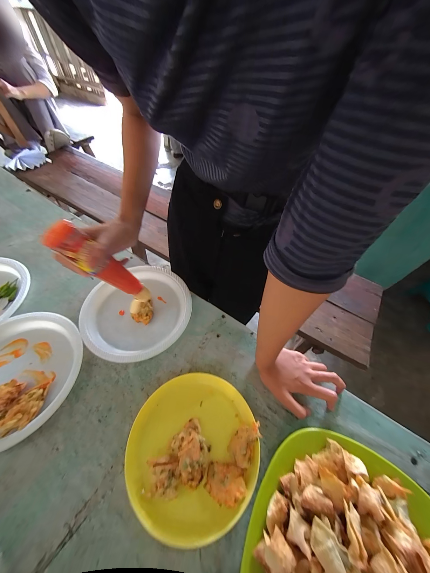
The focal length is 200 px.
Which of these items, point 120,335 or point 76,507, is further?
point 120,335

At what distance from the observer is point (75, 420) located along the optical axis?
31.3 centimetres

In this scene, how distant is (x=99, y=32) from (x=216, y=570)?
0.545 m

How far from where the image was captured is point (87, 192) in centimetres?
106.0

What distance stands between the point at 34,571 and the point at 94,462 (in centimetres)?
9.9

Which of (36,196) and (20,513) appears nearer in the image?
(20,513)

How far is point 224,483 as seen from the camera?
260mm

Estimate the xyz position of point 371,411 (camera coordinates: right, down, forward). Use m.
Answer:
(0.261, 0.208, 0.326)

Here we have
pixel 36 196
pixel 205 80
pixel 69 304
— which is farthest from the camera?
pixel 36 196

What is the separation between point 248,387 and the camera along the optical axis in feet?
1.125

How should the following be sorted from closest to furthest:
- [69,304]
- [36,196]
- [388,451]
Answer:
[388,451]
[69,304]
[36,196]

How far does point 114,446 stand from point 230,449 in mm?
169

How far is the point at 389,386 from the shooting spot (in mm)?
1268

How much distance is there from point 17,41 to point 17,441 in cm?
198.3

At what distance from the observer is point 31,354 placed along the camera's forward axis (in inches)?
14.49

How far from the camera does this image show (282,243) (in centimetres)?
16.1

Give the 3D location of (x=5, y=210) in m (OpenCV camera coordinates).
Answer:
(-0.591, -0.216, 0.578)

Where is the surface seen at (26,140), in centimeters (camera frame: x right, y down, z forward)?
(-121.5, -94.6, 131.7)

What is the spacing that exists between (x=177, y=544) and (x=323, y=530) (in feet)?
0.535

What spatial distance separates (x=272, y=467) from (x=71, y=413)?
0.307m

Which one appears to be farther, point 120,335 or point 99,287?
point 99,287

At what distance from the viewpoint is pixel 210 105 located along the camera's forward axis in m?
0.179

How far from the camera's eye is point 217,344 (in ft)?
1.259
